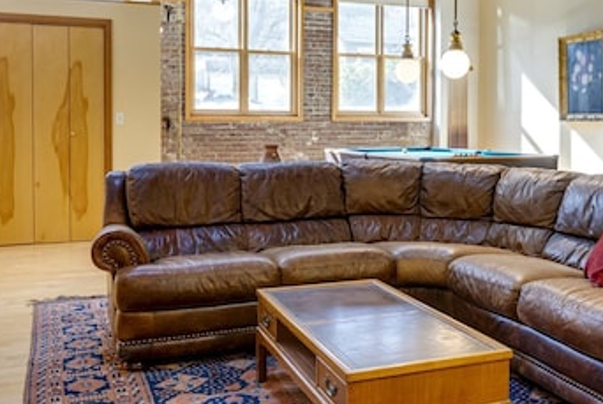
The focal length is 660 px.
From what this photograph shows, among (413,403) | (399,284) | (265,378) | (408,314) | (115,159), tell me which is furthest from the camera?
(115,159)

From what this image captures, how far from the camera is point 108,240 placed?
3412 millimetres

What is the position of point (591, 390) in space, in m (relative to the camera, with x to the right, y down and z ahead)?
(1.10, 0.72, 2.48)

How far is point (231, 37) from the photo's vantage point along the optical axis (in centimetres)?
905

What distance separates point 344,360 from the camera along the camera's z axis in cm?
216

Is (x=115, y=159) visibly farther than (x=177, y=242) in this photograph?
Yes

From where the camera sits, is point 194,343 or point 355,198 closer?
point 194,343

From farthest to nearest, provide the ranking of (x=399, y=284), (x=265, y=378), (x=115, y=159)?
(x=115, y=159)
(x=399, y=284)
(x=265, y=378)

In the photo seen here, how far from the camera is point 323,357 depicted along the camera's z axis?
7.37 ft

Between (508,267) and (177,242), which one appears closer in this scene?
(508,267)

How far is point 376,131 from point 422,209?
557cm

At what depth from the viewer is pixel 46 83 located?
6.55 m

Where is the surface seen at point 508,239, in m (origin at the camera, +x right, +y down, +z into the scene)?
(1.23, 0.22, 3.86)

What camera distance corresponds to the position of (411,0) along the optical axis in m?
9.71

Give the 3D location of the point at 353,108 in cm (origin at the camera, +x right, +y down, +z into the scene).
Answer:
(77, -138, 964)

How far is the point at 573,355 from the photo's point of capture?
2558 millimetres

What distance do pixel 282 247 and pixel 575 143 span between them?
5.55 metres

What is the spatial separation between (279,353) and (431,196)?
190 cm

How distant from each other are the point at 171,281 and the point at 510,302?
1.59 meters

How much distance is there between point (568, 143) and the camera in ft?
26.8

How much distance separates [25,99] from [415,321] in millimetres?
5194

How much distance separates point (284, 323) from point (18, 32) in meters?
4.99

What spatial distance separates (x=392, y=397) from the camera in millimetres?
2102
